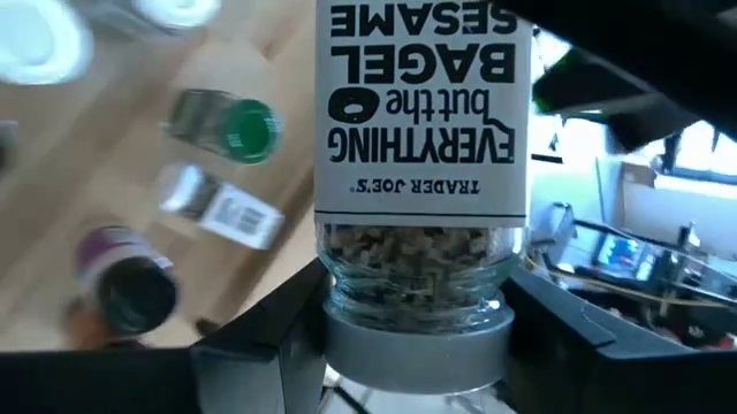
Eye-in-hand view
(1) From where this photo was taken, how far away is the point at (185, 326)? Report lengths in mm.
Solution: Approx. 367 millimeters.
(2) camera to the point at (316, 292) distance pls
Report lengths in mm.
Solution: Approx. 80 millimeters.
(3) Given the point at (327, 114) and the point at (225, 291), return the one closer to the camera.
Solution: The point at (327, 114).
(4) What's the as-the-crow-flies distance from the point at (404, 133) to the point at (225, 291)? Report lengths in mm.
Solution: Approx. 370 millimeters.
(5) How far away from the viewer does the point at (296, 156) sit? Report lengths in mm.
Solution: Approx. 411 millimeters.
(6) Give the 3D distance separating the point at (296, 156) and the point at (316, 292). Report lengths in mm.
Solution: Approx. 346 millimeters.
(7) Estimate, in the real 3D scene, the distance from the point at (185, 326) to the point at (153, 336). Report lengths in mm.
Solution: Approx. 29 millimeters.
